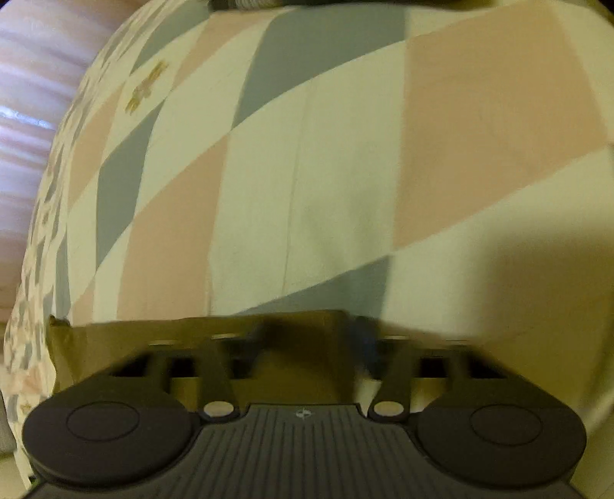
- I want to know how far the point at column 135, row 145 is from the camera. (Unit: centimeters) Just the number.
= 26.9
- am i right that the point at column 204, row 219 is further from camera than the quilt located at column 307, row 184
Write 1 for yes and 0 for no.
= 1
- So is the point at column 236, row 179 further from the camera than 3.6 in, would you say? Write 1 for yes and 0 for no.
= 1
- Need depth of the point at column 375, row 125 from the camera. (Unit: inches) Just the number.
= 5.5
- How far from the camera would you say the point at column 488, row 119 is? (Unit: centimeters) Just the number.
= 11.2
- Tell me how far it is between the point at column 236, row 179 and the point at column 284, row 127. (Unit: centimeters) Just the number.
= 4.7
